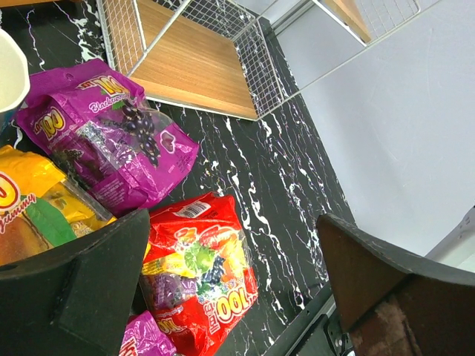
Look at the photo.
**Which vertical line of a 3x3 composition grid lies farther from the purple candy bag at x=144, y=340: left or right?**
right

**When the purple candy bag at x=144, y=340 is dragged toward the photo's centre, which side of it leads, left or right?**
right

